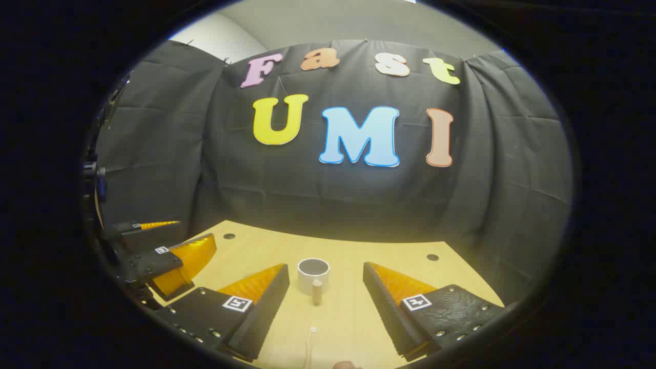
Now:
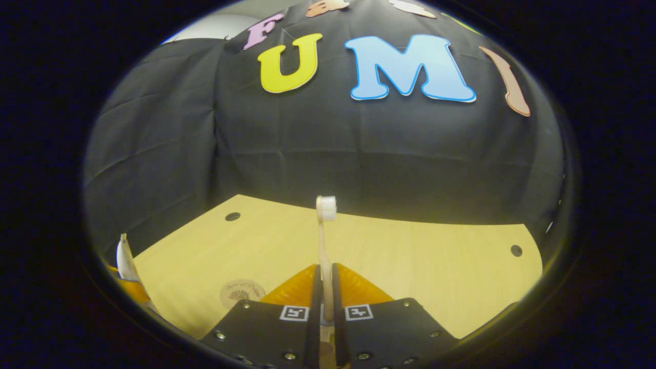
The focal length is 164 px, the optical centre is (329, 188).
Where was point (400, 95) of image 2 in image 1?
[349, 162]
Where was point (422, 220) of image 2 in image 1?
[360, 240]
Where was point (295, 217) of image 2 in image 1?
[278, 237]
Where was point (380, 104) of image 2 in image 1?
[336, 167]
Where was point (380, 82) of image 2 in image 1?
[339, 151]
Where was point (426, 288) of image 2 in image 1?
[363, 272]
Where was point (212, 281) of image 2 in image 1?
[235, 275]
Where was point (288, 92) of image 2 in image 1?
[274, 146]
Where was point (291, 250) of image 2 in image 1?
[282, 256]
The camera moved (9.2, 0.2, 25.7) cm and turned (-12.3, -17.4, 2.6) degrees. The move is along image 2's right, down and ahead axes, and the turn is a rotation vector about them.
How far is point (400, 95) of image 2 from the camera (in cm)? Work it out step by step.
In image 1: (349, 162)
Lens distortion: too large to triangulate
Estimated depth ≈ 33.8 cm
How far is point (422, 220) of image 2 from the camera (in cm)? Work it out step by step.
In image 1: (360, 240)
Lens distortion: too large to triangulate
Estimated depth ≈ 42.4 cm
